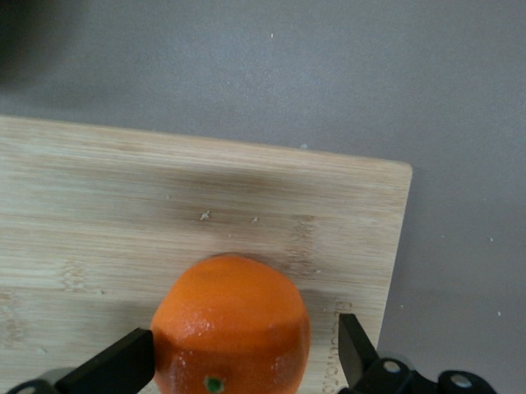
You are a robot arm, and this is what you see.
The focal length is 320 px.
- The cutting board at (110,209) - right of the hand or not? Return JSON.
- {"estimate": false}
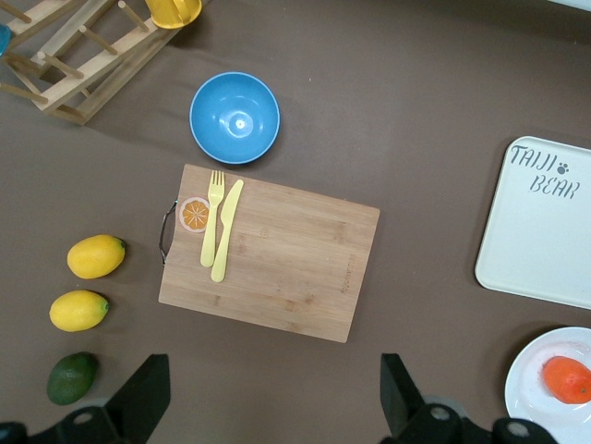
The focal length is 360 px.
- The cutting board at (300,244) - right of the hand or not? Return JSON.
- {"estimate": true}
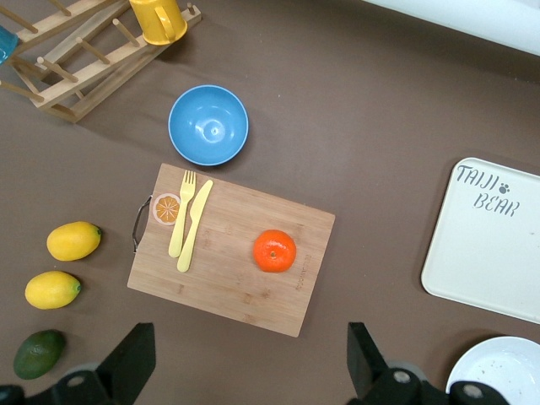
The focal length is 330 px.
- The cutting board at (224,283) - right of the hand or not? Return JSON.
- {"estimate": false}
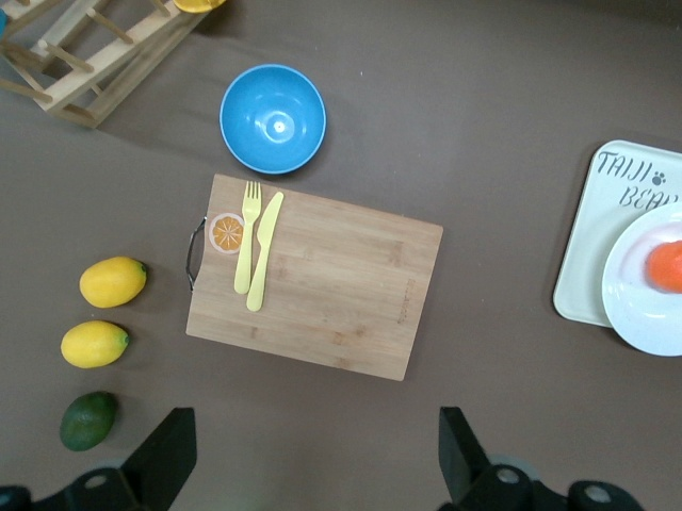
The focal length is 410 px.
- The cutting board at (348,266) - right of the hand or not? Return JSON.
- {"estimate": true}
